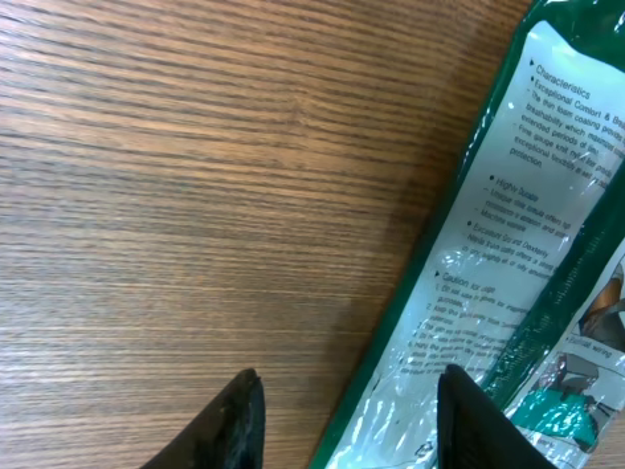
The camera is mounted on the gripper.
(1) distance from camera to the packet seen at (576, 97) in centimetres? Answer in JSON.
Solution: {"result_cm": 13.6}
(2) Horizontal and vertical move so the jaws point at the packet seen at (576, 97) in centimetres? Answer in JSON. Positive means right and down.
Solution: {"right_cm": 7.2, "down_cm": -5.3}
